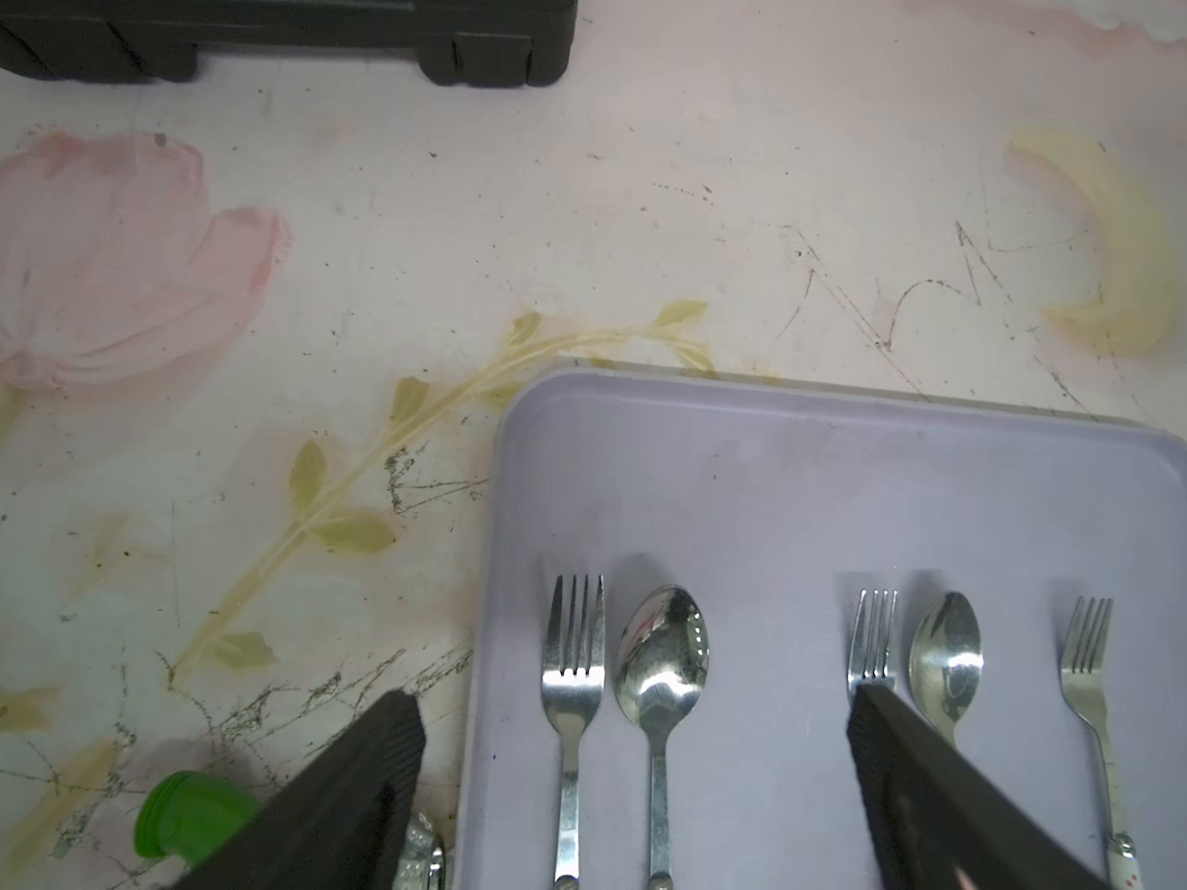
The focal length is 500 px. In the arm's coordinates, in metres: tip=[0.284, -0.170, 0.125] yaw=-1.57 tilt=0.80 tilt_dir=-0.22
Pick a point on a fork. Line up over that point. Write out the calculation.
Fork: at (573, 656)
Where the gripper would land: (580, 661)
Gap right in the image ~ -0.003 m
Gap up in the image ~ 0.002 m
Image right, in the arm's axes = (cos(yaw), sin(yaw)) = (cos(-1.57), sin(-1.57)) = (0.001, -1.000)
Image up, in the arm's axes = (-sin(yaw), cos(yaw)) = (1.000, 0.001)
Move = gap right * image right + gap up * image up = -0.003 * (0.001, -1.000) + 0.002 * (1.000, 0.001) = (0.002, 0.003) m
Target = tip + move = (0.284, -0.170) + (0.002, 0.003) = (0.286, -0.167) m
Distance to move = sqrt(0.002**2 + 0.003**2) = 0.004 m
Lined up before moving (within 0.02 m)? 0.004 < 0.02, so yes
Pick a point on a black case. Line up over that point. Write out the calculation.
Black case: at (107, 41)
Where the gripper would land: (580, 661)
Gap right in the image ~ -0.190 m
Gap up in the image ~ 0.213 m
Image right, in the arm's axes = (cos(yaw), sin(yaw)) = (cos(-1.57), sin(-1.57)) = (0.001, -1.000)
Image up, in the arm's axes = (-sin(yaw), cos(yaw)) = (1.000, 0.001)
Move = gap right * image right + gap up * image up = -0.190 * (0.001, -1.000) + 0.213 * (1.000, 0.001) = (0.213, 0.190) m
Target = tip + move = (0.284, -0.170) + (0.213, 0.190) = (0.497, 0.020) m
Distance to move = sqrt(0.213**2 + 0.190**2) = 0.285 m
Lined up before moving (within 0.02 m)? 0.285 >= 0.02, so no
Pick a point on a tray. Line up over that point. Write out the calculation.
Tray: at (765, 495)
Where the gripper would land: (580, 661)
Gap right in the image ~ 0.083 m
Gap up in the image ~ 0.063 m
Image right, in the arm's axes = (cos(yaw), sin(yaw)) = (cos(-1.57), sin(-1.57)) = (0.001, -1.000)
Image up, in the arm's axes = (-sin(yaw), cos(yaw)) = (1.000, 0.001)
Move = gap right * image right + gap up * image up = 0.083 * (0.001, -1.000) + 0.063 * (1.000, 0.001) = (0.063, -0.083) m
Target = tip + move = (0.284, -0.170) + (0.063, -0.083) = (0.347, -0.253) m
Distance to move = sqrt(0.063**2 + (-0.083)**2) = 0.104 m
Lined up before moving (within 0.02 m)? 0.104 >= 0.02, so no
